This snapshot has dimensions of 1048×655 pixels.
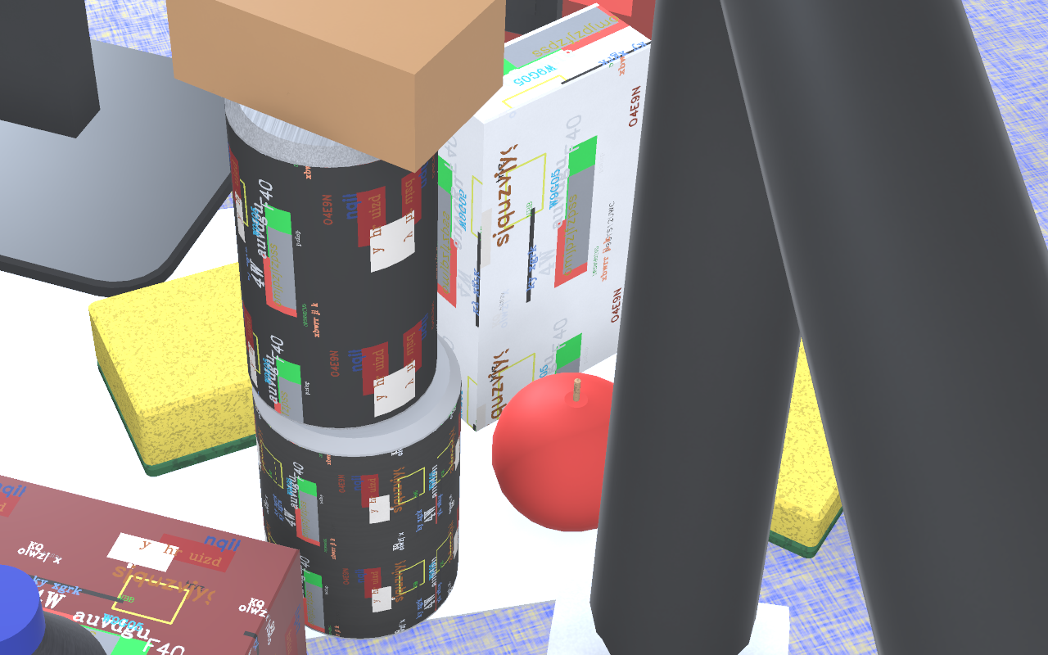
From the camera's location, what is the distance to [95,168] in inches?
35.76

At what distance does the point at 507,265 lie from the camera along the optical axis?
0.75 m

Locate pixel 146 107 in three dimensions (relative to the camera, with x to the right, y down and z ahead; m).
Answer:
(-0.187, -0.109, 0.945)

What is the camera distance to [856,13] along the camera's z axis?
34.5 centimetres

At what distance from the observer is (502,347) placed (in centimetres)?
78.1

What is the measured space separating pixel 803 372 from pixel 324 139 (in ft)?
0.99

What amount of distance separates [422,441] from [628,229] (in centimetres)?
17.6

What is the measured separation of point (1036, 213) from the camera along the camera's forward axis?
0.93 meters

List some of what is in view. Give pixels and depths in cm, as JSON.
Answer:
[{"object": "box", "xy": [541, 210], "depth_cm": 74.5}]

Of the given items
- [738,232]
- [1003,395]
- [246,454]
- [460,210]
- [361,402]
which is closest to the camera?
[1003,395]

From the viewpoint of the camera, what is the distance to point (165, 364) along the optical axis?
77.3 cm

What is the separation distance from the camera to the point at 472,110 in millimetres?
579

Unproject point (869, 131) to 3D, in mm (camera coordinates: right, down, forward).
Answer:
(60, -34, 330)

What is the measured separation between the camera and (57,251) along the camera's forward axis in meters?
0.86

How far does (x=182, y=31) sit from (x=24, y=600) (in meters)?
0.18

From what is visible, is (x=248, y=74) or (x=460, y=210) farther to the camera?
(x=460, y=210)

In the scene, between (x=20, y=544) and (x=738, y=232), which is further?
(x=20, y=544)

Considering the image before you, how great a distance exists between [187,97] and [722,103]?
1.889 ft
